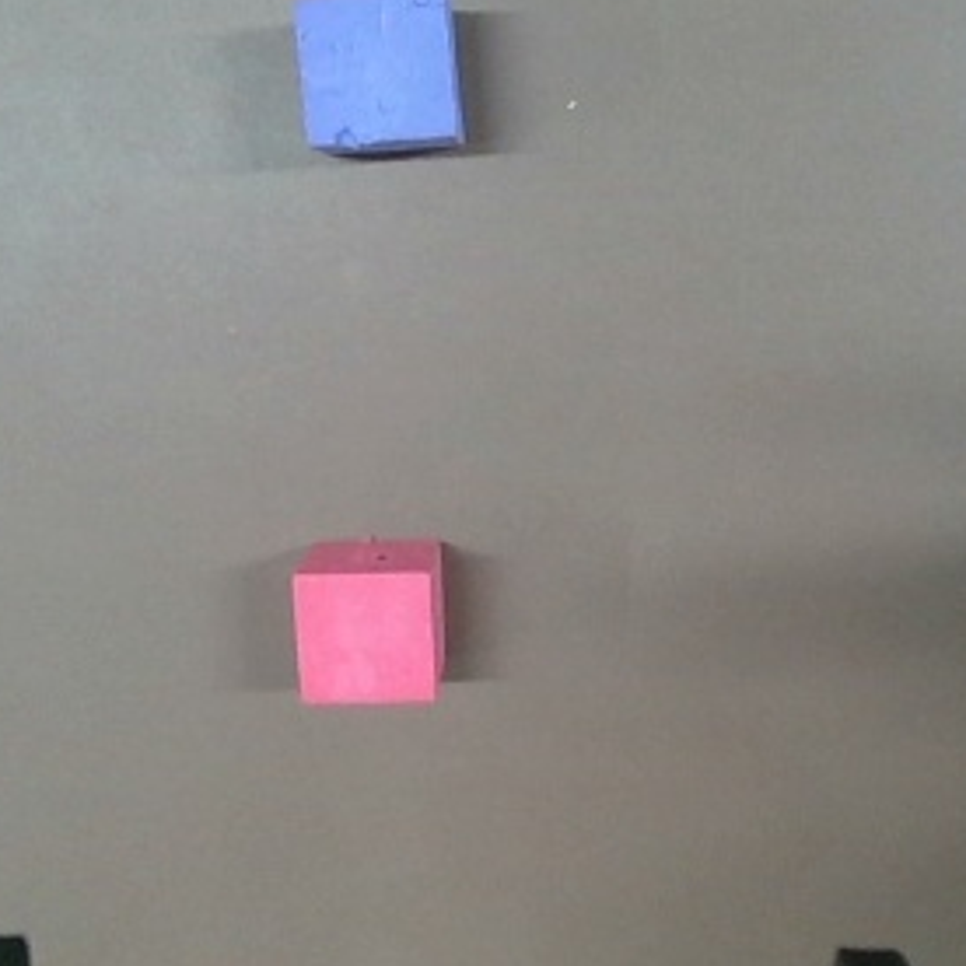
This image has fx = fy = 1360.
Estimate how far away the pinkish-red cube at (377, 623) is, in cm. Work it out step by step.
Real size: about 6.7 cm
Endpoints: (292, 623), (446, 623)
Apparent size = 446 - 292 = 154 px
Depth = focal length * real size / apparent size = 1360 * 6.7 / 154 = 59.2 cm
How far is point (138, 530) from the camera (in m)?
0.64
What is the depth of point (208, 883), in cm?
67.7
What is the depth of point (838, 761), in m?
0.66
